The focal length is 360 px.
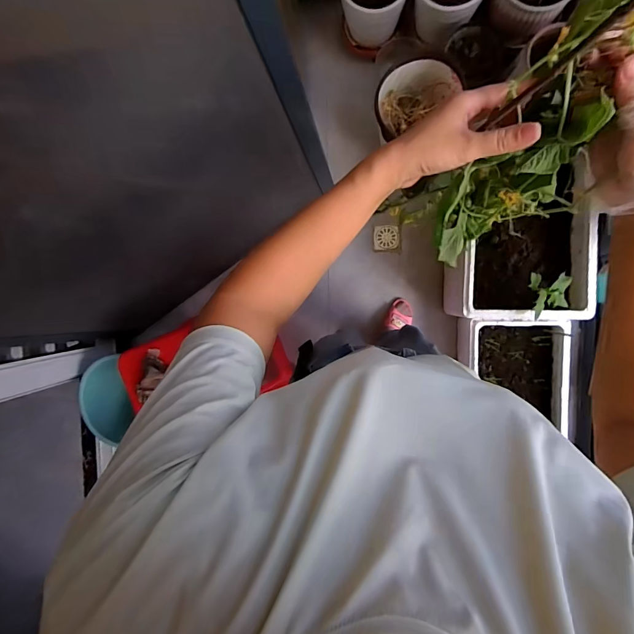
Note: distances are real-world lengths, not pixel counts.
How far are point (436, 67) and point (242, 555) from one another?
126.3cm

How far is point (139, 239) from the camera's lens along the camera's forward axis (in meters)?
1.359

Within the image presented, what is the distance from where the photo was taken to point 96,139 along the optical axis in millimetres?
1127

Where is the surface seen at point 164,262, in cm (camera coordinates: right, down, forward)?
(-62.6, -22.4, 148.7)

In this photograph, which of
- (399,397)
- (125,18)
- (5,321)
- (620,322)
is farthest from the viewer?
(125,18)

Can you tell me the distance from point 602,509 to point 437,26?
57.16 inches

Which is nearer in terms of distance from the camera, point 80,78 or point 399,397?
point 399,397

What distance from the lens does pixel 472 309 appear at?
1.027 metres

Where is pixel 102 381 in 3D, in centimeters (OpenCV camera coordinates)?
(-73.6, 22.3, 124.2)

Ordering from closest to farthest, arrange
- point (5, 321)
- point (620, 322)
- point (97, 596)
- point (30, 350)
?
point (97, 596), point (620, 322), point (5, 321), point (30, 350)

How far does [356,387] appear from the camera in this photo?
0.259 meters

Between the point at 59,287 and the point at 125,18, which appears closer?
the point at 59,287

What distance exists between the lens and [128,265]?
1346 millimetres

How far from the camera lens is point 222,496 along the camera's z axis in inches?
7.75

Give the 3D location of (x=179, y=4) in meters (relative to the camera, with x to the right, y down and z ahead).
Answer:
(-0.526, -1.192, 1.377)

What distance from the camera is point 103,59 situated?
44.44 inches

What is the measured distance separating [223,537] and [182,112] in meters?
1.578

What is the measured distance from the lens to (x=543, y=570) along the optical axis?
0.598 feet

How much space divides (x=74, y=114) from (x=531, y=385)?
165.0cm

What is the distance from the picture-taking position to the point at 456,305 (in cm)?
125.7

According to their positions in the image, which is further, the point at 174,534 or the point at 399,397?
the point at 399,397

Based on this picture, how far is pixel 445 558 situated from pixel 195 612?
124 millimetres

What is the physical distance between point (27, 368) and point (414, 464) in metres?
1.310
